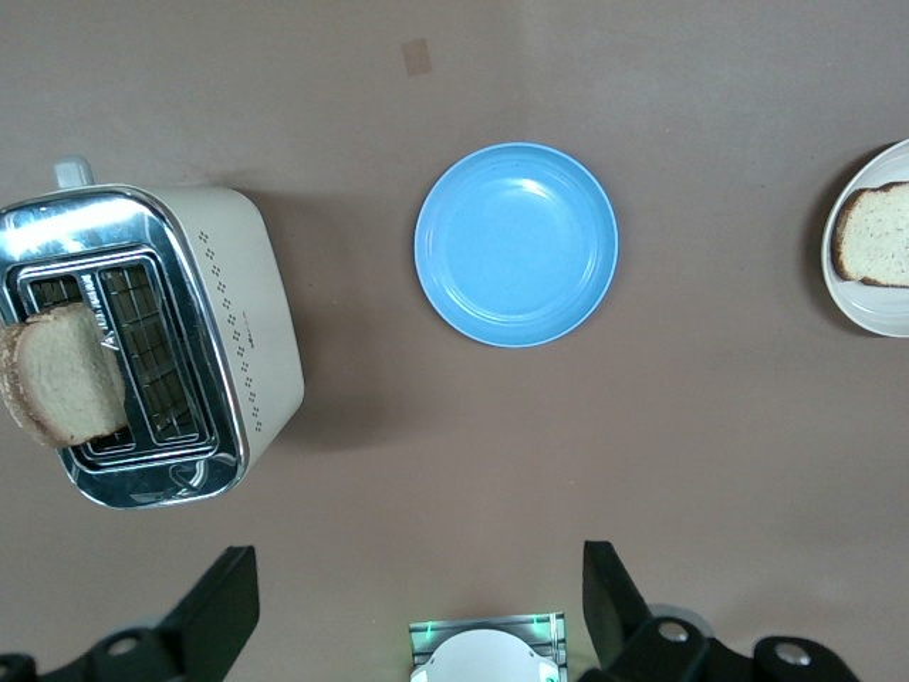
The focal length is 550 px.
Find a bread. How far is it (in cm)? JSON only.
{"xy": [61, 380], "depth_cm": 38.9}
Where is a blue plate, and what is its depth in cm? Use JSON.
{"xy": [516, 245], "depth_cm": 54.9}
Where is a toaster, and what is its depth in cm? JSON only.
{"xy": [172, 266], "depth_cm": 38.7}
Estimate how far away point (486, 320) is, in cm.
56.7
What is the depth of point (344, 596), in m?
0.68
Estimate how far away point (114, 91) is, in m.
0.52
